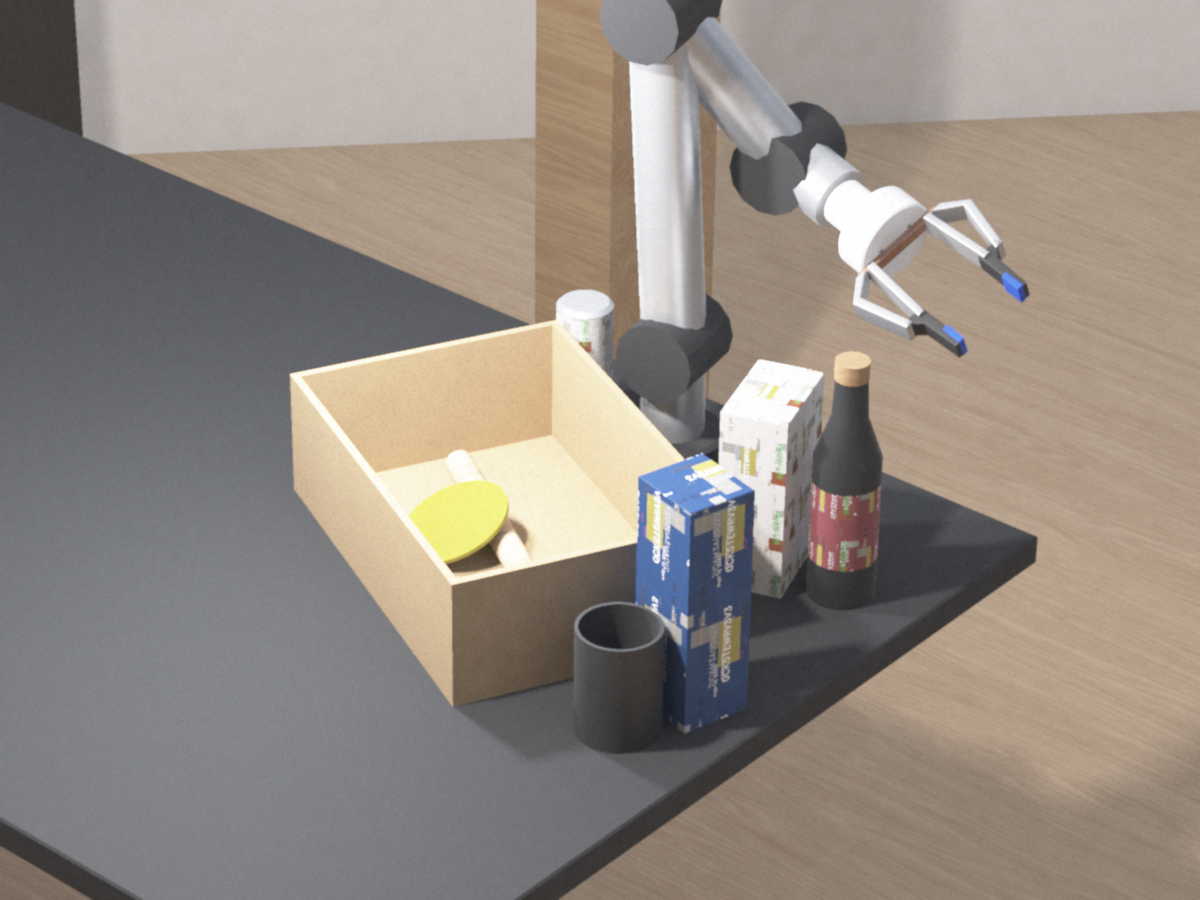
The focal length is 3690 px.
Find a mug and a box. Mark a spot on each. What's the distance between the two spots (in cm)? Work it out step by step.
Mug: at (618, 677), depth: about 296.4 cm
Box: at (698, 585), depth: about 296.0 cm
Difference in the image plane: about 9.8 cm
Depth difference = 296.4 - 296.0 = 0.4 cm
Straight-line distance = sqrt(difference in the image plane^2 + depth difference^2) = sqrt(9.8^2 + 0.4^2) = 9.8 cm
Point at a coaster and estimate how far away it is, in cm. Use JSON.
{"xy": [461, 518], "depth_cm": 325.6}
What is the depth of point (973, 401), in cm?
517.3
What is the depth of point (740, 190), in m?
3.298
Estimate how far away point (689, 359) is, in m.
3.296
